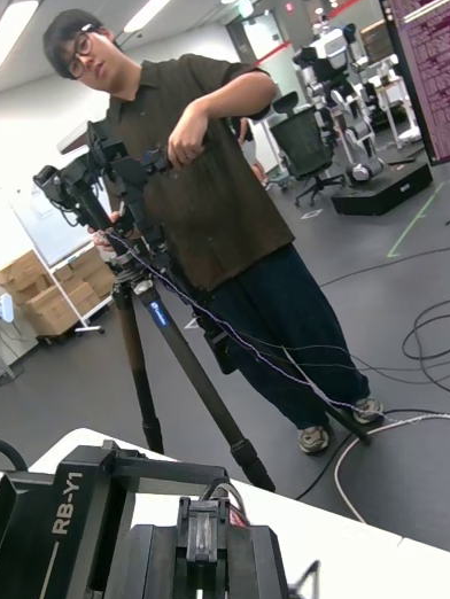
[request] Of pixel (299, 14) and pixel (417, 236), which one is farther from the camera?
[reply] pixel (299, 14)
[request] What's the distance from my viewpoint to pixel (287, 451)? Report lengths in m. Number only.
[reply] 1.83
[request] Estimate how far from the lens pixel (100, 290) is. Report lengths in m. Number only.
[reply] 4.73
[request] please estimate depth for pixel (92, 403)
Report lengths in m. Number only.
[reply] 3.07
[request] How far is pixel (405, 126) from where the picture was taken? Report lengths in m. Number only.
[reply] 4.68
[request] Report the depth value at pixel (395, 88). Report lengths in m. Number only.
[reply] 4.48
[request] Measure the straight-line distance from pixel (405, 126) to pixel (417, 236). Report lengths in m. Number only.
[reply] 2.13
